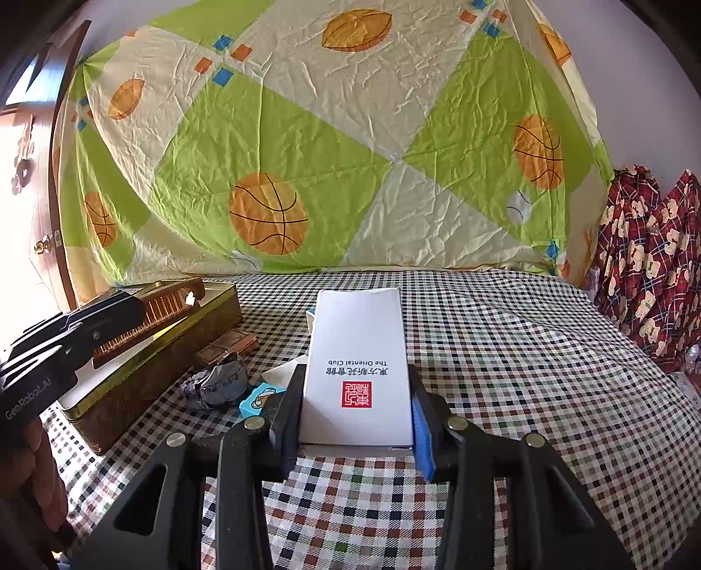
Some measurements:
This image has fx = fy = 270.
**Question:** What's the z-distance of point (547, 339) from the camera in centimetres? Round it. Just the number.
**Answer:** 27

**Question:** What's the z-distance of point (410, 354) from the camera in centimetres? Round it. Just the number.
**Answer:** 27

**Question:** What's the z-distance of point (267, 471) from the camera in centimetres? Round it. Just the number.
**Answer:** 6

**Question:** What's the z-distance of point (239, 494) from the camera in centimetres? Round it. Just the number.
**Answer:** 5

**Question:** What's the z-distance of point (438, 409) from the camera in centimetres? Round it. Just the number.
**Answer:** 9

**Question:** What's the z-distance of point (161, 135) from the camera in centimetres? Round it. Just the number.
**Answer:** 38

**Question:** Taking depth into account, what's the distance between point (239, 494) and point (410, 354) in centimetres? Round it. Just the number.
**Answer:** 24

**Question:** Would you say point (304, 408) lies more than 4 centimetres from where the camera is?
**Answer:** Yes

